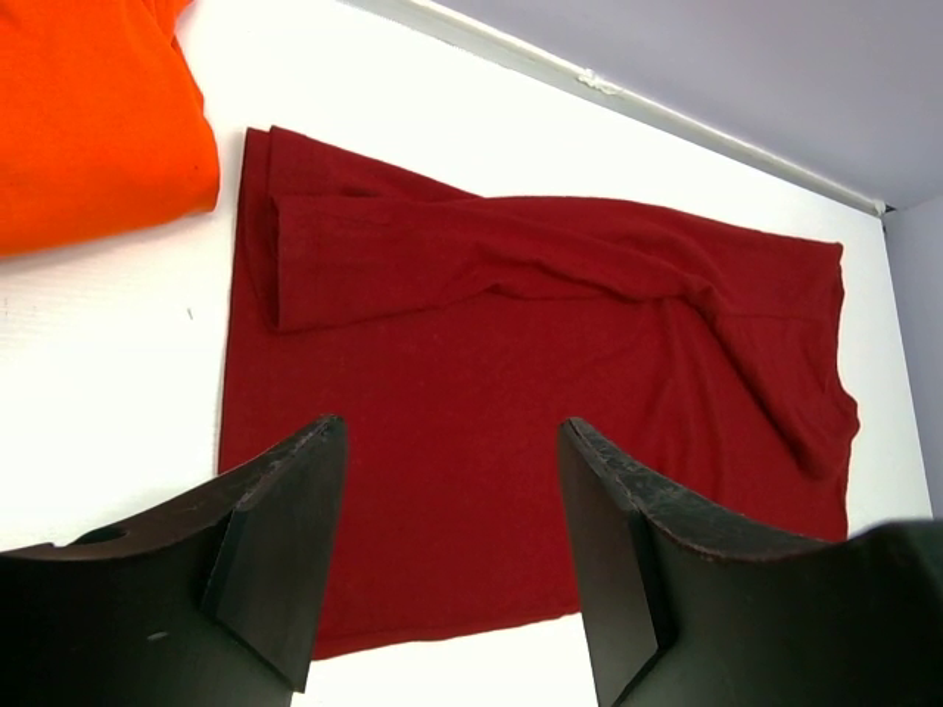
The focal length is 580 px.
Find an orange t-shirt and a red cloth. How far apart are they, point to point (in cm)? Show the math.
Orange t-shirt: at (106, 136), depth ≈ 26.5 cm
Red cloth: at (423, 310), depth ≈ 39.1 cm
Gap in the image plane ≈ 15.3 cm
Depth gap = 39.1 − 26.5 = 12.6 cm
Straight-line distance = √(gap in the image plane² + depth gap²) = √(15.3² + 12.6²) = 19.8 cm
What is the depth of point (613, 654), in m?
0.091
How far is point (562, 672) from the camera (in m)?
0.393
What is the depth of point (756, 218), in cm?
61.5
